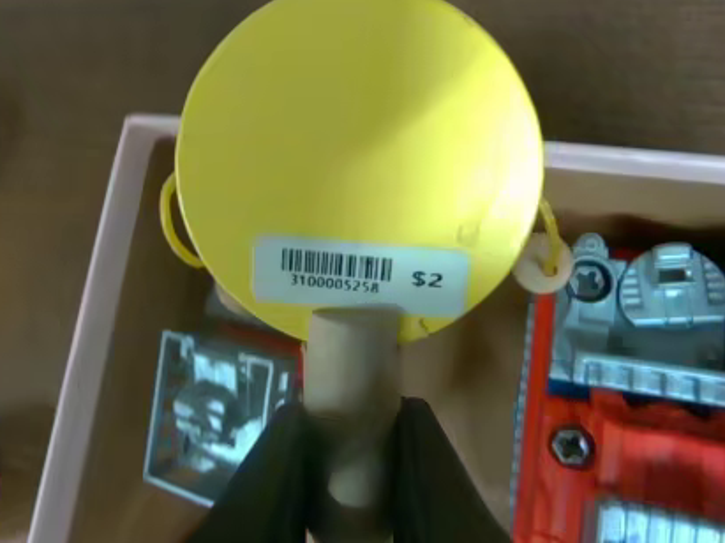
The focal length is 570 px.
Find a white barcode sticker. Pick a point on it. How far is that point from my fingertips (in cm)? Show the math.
Where the fingertips would meet: at (334, 433), depth ≈ 9.5 cm
White barcode sticker: at (323, 272), depth ≈ 8.2 cm
Forward = object depth − fingertip depth = 8.2 − 9.5 = -1.3 cm
Right of the fingertips ≈ -0.1 cm
Down from the fingertips ≈ -2.8 cm
Straight-line distance = √(forward² + right² + down²) = √((-1.3)² + (-0.1)² + (-2.8)²) = 3.1 cm
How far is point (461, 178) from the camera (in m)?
0.08
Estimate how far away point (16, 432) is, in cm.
28.8
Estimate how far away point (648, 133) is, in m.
0.21
